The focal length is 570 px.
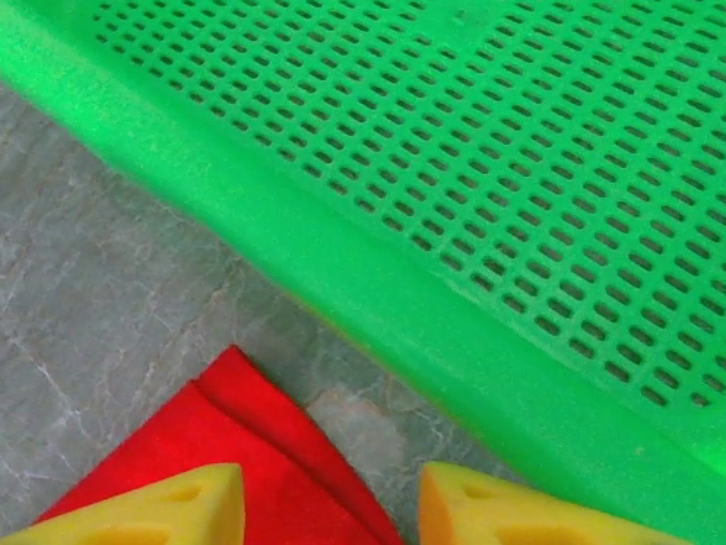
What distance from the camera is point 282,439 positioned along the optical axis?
174mm

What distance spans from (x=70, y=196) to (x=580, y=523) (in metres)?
0.209

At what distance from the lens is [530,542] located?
72 mm

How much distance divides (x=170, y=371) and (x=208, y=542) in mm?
129

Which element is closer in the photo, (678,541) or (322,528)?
(678,541)

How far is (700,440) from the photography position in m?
0.141

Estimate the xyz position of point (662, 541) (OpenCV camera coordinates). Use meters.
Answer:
(0.034, 0.031, 0.067)

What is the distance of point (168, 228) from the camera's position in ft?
0.674

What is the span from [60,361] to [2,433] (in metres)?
0.030

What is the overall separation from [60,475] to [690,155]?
21.6cm

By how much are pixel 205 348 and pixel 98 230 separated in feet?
0.213

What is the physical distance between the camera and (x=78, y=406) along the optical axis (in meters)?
0.186

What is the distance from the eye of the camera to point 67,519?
69mm

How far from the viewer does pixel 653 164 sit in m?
0.169

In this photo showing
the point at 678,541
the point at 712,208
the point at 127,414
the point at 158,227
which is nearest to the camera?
the point at 678,541

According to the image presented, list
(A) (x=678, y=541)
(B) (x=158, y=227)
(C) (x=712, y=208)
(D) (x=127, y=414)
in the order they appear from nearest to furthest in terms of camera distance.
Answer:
(A) (x=678, y=541), (C) (x=712, y=208), (D) (x=127, y=414), (B) (x=158, y=227)

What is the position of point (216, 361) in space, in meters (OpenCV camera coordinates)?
(-0.047, 0.029, 0.181)

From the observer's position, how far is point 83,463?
180 mm

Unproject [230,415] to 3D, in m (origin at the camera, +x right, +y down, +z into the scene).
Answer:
(-0.041, 0.045, 0.175)

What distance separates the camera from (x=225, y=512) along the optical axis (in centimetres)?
7.7

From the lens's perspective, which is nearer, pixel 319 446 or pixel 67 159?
pixel 319 446

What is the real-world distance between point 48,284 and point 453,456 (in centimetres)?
15.4

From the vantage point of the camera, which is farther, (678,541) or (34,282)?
(34,282)
